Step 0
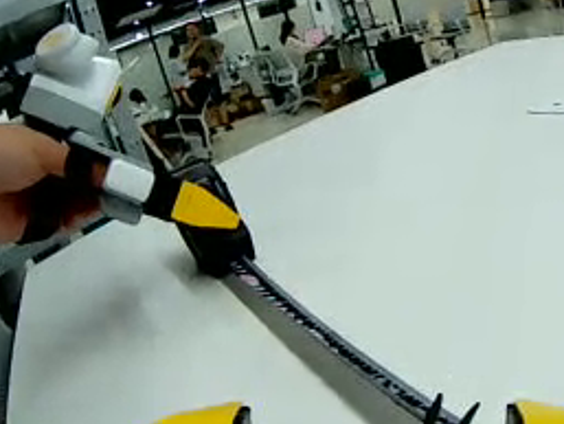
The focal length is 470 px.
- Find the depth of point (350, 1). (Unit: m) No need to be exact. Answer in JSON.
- {"value_m": 5.0}
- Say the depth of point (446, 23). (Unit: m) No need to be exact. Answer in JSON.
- {"value_m": 4.6}
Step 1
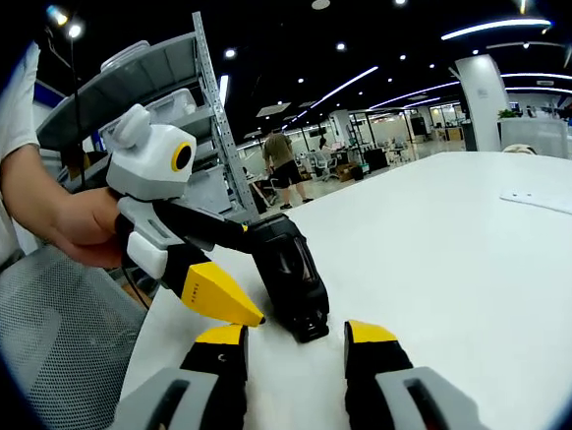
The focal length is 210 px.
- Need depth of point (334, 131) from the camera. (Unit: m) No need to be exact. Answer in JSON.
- {"value_m": 5.5}
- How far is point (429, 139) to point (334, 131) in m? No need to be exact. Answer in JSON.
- {"value_m": 3.0}
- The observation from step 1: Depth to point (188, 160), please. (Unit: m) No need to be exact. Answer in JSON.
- {"value_m": 0.2}
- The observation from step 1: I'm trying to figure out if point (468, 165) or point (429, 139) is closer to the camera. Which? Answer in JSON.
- {"value": "point (468, 165)"}
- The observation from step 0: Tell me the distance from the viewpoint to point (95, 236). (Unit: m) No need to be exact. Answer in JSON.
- {"value_m": 0.6}
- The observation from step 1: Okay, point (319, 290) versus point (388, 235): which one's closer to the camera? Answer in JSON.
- {"value": "point (319, 290)"}
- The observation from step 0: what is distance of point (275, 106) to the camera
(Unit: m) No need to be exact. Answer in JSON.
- {"value_m": 5.5}
